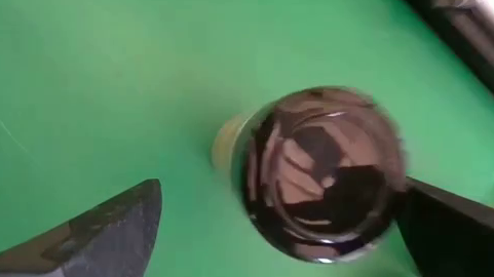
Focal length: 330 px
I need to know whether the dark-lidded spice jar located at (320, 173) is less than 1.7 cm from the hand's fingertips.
No.

